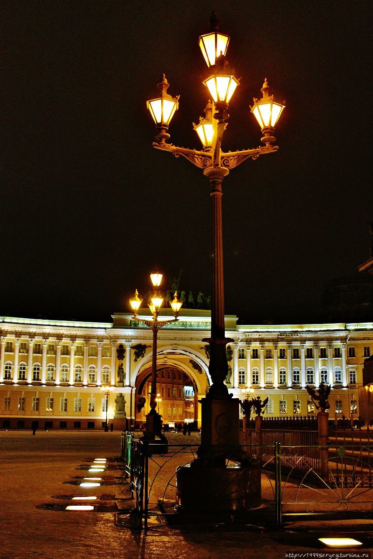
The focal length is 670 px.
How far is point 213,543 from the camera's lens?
29.1ft

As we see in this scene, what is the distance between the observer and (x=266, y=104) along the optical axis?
12586 millimetres

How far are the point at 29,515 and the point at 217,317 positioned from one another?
15.7ft

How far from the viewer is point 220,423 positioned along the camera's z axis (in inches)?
465

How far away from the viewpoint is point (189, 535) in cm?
952

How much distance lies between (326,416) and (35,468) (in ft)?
31.4

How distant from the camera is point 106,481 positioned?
57.6 ft

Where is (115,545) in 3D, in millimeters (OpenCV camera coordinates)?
(-932, 3507, 8766)

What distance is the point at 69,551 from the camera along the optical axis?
8.27 metres

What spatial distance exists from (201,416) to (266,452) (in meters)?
13.1

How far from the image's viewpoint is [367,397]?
38.9 metres

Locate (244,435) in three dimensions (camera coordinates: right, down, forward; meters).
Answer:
(2.50, 6.69, 28.59)

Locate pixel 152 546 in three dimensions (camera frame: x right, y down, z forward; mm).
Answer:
(-448, 3516, 8758)

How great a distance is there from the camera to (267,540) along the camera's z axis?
919 centimetres

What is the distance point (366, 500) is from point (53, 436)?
48425 mm

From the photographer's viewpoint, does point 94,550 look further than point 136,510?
No

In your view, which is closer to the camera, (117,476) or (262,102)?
(262,102)

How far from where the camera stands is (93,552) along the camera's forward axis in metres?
8.30

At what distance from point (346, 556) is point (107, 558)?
112 inches

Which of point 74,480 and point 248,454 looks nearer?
point 248,454

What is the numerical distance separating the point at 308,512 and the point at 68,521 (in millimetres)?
4013

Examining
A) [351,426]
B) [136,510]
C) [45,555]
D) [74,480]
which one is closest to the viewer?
[45,555]

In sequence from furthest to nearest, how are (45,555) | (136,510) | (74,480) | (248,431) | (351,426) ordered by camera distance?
1. (351,426)
2. (248,431)
3. (74,480)
4. (136,510)
5. (45,555)
